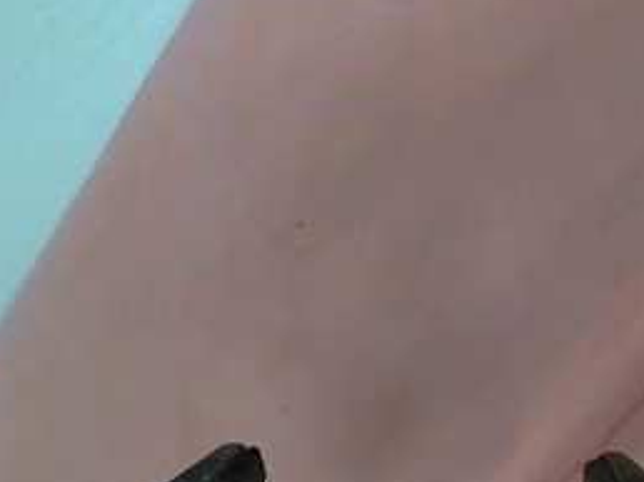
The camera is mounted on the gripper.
Input: How far is pixel (x=485, y=468) from me, looking through this camera? Reply in plain English.
Output: About 8 inches.
Input: Find the distance between pixel (x=165, y=138) and the camera. Reply in plain English.
Output: Pixel (x=165, y=138) sits about 8 inches away.
Input: Find the distance between pixel (x=198, y=101) and the camera. Reply in plain English.
Output: Roughly 8 inches.
Input: How far does pixel (x=141, y=408) lie from the point of view of this shot? Reply in plain English.
Output: It's 9 inches away.
Input: Could you work out the distance between pixel (x=592, y=151) and pixel (x=318, y=61)? Reply in plain English.
Output: Roughly 2 inches.
Input: Camera distance of pixel (x=592, y=151)? Reply in plain English.
Output: About 7 inches from the camera.
Input: Where along the depth axis is pixel (x=478, y=318), counting from the camera? Reply in plain English.
Output: 8 inches or so.
